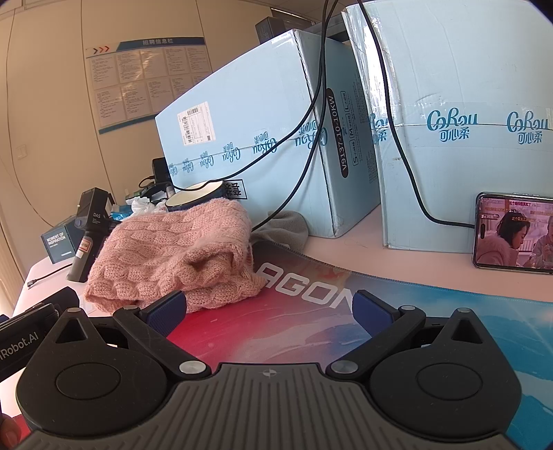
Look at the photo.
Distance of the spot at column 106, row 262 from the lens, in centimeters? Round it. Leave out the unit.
23
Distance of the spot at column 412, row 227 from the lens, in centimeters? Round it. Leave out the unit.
25
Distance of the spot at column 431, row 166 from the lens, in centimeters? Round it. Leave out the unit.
21
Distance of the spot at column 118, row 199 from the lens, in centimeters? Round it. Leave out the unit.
169
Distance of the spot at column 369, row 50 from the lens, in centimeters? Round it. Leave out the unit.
19
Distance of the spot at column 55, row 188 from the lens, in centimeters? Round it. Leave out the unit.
132
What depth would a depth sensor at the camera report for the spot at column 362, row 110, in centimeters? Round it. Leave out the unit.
34
